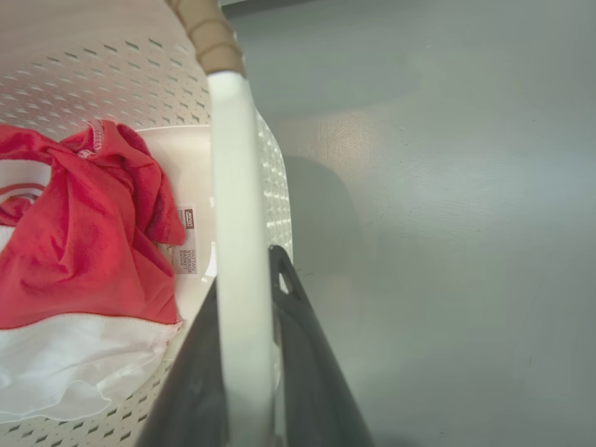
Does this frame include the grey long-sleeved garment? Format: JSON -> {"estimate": false}
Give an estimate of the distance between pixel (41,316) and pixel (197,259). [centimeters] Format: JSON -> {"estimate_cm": 10.6}
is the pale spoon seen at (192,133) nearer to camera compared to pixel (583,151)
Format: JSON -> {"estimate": null}
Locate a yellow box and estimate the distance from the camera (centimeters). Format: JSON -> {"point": null, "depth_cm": null}
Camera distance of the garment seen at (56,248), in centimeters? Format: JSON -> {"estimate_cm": 15.1}
